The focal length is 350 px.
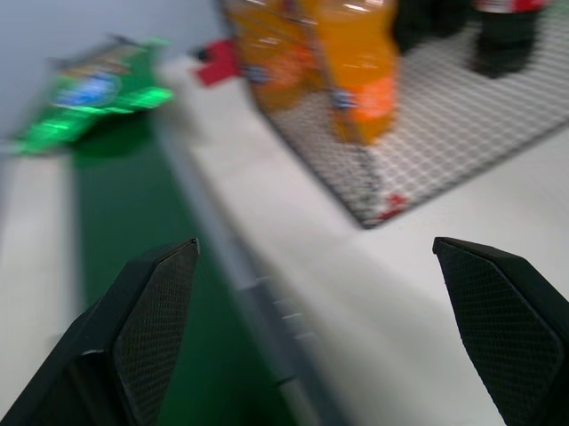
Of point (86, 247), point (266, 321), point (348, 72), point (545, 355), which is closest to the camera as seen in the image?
point (545, 355)

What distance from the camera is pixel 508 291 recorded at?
69mm

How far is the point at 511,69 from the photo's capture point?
1.122 ft

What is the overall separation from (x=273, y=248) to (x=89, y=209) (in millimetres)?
137

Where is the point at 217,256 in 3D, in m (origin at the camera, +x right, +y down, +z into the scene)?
(-0.037, 0.021, 0.187)

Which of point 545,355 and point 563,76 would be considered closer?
point 545,355

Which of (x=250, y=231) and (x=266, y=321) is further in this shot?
(x=250, y=231)

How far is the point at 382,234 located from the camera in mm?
255

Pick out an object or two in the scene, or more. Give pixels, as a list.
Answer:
- bag [88,88]

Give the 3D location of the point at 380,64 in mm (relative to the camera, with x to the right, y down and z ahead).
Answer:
(75, -122, 274)

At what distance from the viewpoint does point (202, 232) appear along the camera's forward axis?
0.667ft

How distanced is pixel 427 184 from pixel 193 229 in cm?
18.4

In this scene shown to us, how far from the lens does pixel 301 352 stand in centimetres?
13.6

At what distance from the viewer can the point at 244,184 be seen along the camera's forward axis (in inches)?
13.24

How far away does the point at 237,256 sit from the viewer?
184 millimetres

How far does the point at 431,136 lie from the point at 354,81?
0.092 metres

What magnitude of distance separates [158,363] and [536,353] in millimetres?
72

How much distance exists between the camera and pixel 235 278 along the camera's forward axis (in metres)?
0.172
